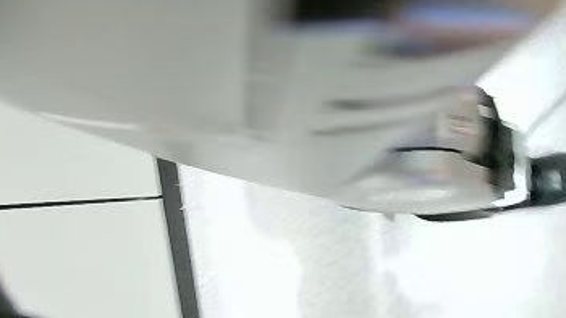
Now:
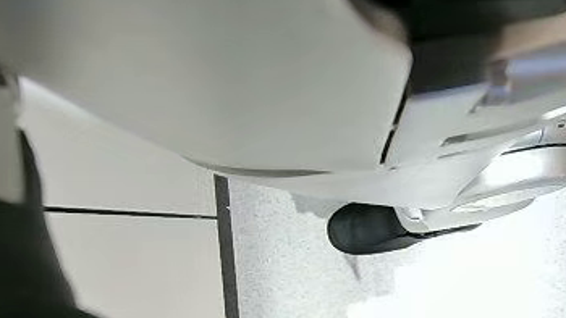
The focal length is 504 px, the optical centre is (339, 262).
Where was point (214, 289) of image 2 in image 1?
[163, 269]
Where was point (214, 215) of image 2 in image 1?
[159, 194]
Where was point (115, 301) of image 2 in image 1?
[44, 290]
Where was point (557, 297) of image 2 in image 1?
[494, 266]
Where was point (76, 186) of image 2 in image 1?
out of view
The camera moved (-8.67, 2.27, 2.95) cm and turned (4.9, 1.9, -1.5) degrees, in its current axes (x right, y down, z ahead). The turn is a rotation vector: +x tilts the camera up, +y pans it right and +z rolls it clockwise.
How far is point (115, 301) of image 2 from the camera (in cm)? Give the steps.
In image 1: (44, 290)
Lens distortion: too large to triangulate
Depth ≈ 36.7 cm
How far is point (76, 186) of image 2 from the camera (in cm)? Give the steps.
In image 1: out of view, so can't triangulate
Depth ≈ 33.1 cm
